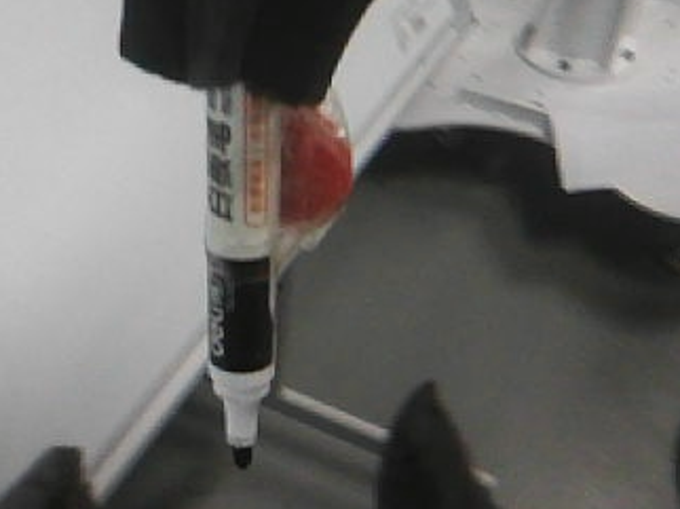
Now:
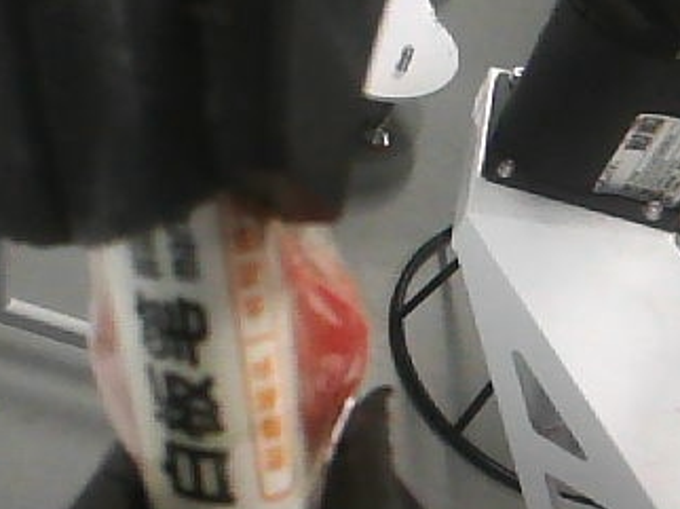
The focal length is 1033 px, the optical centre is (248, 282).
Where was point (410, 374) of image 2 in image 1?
out of view
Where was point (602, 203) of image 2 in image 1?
out of view
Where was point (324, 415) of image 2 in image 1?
moved
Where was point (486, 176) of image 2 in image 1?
out of view
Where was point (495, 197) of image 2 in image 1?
out of view
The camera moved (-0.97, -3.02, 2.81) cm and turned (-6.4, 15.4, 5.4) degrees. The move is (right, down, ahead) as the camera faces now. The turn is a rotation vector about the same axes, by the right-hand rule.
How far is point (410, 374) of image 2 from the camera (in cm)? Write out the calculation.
Same point in image 1: out of view, so can't triangulate
Depth by eye ≈ 147.0 cm
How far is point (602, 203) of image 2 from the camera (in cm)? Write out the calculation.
Same point in image 1: out of view, so can't triangulate
Depth by eye ≈ 48.2 cm
